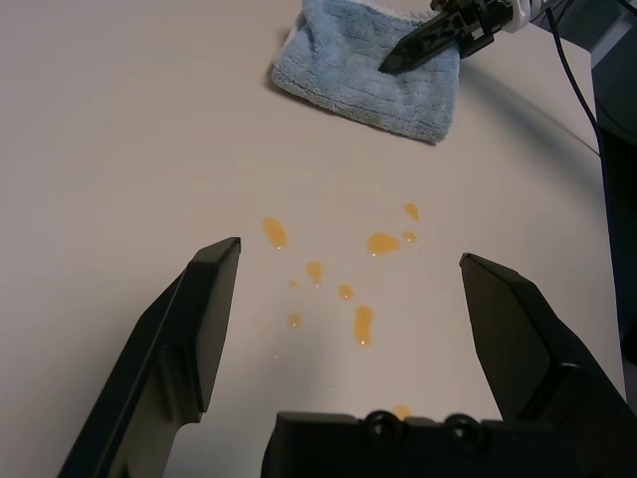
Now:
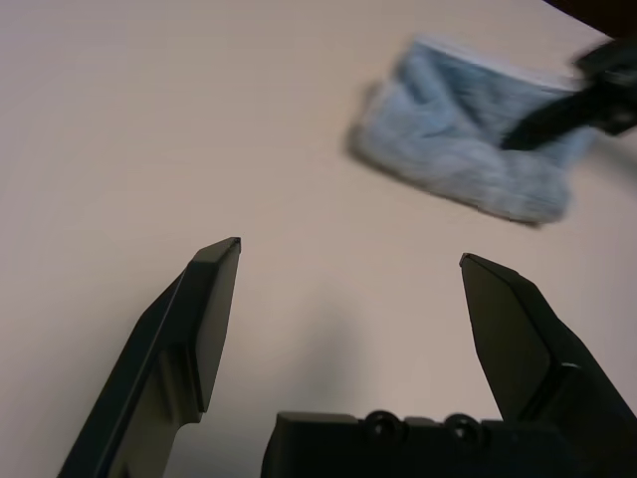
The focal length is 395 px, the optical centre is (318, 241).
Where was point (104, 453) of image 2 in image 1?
on the gripper
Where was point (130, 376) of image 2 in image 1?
on the gripper
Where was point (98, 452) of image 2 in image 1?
on the gripper
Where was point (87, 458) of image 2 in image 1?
on the gripper
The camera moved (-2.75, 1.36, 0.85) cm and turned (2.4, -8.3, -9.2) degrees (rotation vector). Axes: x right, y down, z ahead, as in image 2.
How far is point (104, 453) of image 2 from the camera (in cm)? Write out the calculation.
Same point in image 1: it moves with the camera, so can't triangulate
Estimated depth ≈ 5.7 cm
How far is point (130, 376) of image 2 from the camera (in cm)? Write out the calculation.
Same point in image 1: it moves with the camera, so can't triangulate
Estimated depth ≈ 6.9 cm
